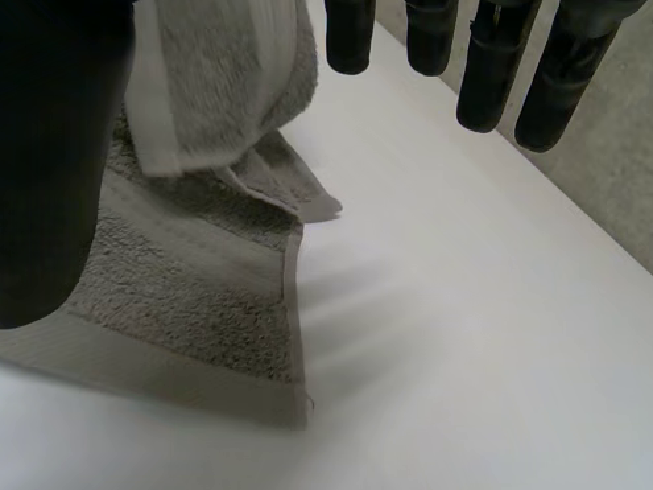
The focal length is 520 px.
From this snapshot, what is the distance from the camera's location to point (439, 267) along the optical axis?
396mm

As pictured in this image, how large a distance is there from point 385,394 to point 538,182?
0.445 m

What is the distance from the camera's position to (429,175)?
0.498 meters

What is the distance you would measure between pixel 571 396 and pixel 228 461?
0.246 m

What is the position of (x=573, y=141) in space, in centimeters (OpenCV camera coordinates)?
(31.2, -13.0, 65.6)

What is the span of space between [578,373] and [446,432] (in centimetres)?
14.8

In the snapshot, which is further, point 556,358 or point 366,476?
point 556,358

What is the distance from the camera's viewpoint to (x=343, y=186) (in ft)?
1.379

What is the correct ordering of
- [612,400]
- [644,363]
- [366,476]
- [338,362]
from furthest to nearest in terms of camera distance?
[644,363]
[612,400]
[338,362]
[366,476]

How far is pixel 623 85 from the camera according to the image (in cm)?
61.1

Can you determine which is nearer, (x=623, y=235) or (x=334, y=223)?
(x=334, y=223)

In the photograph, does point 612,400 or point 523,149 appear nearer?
point 612,400

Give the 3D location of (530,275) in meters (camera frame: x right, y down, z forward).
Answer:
(0.178, 0.026, 0.450)

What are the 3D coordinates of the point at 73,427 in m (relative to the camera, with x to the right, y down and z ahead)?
(-0.106, 0.076, 0.215)

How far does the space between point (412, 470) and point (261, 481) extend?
0.263 ft

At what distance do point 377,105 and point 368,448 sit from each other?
0.397 metres

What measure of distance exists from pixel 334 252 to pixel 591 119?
1.493 feet

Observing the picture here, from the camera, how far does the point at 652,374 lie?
425 mm

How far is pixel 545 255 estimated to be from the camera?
19.43 inches

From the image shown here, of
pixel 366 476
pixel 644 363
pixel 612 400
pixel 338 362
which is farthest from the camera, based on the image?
pixel 644 363

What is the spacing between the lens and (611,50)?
61.2cm

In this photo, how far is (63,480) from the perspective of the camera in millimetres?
200

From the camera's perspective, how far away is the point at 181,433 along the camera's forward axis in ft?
0.754
